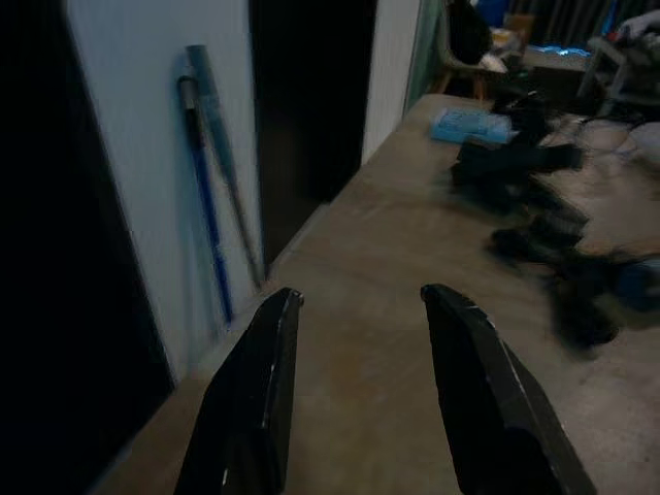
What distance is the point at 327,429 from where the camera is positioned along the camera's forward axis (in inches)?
7.09

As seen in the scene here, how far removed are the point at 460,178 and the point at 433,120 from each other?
210mm

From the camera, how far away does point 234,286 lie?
0.93 meters

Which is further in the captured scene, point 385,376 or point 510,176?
point 510,176

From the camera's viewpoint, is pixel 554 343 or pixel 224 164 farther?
pixel 224 164

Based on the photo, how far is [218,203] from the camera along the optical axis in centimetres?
79.0

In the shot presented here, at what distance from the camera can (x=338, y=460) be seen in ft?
0.56

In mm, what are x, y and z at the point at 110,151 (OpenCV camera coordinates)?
(-287, -122, 545)

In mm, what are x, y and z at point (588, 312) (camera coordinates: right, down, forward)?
(148, 39, 245)

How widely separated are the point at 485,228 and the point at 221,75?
56.3 cm

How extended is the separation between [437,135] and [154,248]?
0.47m

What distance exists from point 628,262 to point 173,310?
0.69 meters

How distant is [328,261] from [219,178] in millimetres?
541

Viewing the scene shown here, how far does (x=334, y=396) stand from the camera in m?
0.19

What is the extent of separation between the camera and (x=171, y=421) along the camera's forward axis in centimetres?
19.5

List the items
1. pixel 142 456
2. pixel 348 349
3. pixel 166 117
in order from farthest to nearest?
pixel 166 117 → pixel 348 349 → pixel 142 456

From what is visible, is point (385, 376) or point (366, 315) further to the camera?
point (366, 315)

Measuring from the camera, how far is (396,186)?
384 millimetres

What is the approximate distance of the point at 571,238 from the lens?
30.3 cm

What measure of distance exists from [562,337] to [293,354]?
0.20 metres

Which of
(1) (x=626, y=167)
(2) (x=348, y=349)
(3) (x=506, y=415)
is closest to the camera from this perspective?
(3) (x=506, y=415)

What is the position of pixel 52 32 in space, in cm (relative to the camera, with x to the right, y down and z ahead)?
(-29.0, -21.9, 43.6)

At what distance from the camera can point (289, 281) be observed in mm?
265
